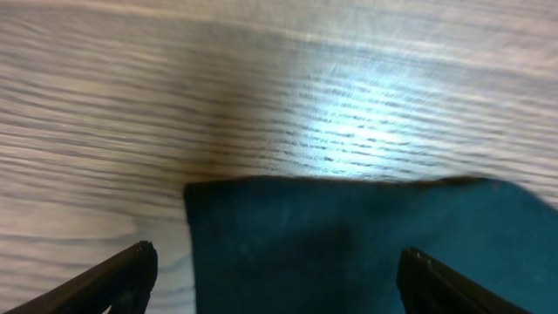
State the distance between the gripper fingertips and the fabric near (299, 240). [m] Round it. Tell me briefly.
roughly 0.04 m
